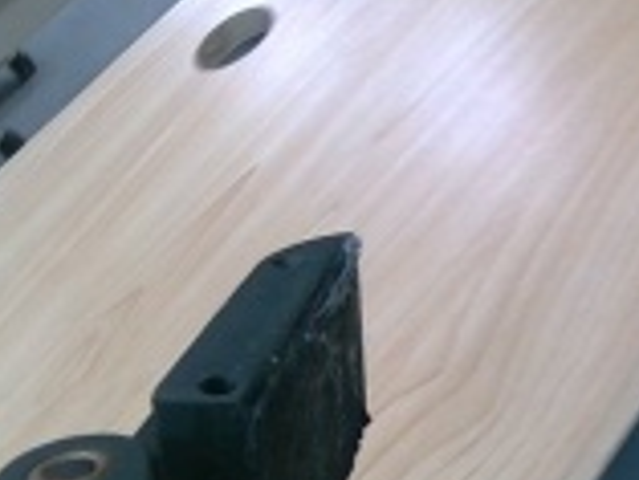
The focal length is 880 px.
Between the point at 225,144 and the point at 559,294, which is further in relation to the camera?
the point at 225,144

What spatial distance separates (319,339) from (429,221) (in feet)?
0.794

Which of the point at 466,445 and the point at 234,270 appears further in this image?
the point at 234,270

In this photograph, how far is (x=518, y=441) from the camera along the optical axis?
9.84 inches

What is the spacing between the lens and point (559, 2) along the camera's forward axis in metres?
0.369

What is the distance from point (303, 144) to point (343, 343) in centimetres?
30.7

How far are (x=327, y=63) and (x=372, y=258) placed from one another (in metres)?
0.137

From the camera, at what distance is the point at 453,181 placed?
0.334m

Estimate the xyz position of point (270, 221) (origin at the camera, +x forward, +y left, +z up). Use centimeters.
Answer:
(37.7, 1.8, 0.8)

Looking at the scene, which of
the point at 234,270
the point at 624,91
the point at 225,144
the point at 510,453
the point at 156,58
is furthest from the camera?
the point at 156,58

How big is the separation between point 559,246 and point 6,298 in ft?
0.893

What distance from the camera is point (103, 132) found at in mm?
502

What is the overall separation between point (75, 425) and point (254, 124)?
15.5 cm

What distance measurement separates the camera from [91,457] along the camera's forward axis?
75 millimetres

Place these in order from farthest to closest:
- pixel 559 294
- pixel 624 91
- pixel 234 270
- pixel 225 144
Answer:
pixel 225 144 → pixel 234 270 → pixel 624 91 → pixel 559 294

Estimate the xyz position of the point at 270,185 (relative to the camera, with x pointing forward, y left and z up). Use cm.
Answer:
(39.3, 1.9, 2.4)

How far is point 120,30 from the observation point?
208.6cm

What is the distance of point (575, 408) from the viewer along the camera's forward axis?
0.807ft

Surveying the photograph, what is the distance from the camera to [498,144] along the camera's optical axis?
1.092 feet

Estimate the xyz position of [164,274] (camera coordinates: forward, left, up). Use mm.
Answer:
(393, 62, -15)

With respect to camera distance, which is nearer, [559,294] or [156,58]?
[559,294]

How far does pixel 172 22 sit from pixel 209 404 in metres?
0.500

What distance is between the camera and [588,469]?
232 mm
